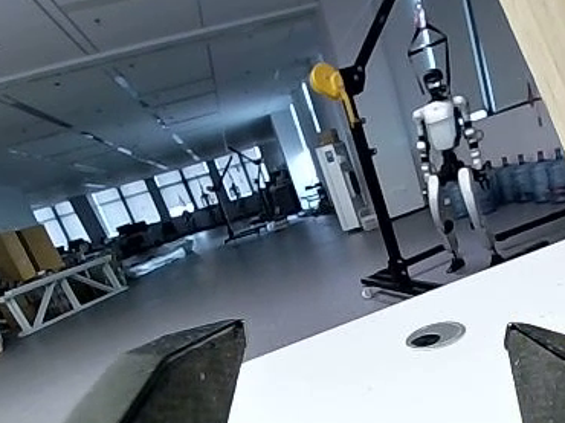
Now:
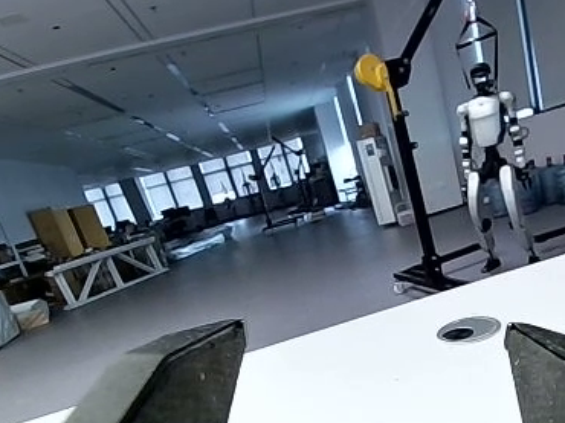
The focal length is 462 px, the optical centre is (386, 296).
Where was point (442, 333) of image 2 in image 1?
[410, 340]
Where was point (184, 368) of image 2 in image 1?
on the gripper
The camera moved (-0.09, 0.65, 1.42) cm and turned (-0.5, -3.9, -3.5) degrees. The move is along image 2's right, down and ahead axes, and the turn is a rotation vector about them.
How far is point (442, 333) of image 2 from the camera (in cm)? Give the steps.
Match in image 1: (410, 340)
Lens distortion: small
With the camera's turn undone = (410, 340) rotated by (0.5, 3.9, 3.5) degrees = (439, 339)
Disparity in y = 339 - 333 = 6 px, too small to triangulate
Estimated depth ~ 42.6 cm
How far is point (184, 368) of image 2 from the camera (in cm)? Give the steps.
Match in image 1: it moves with the camera, so can't triangulate
Estimated depth ~ 7.3 cm
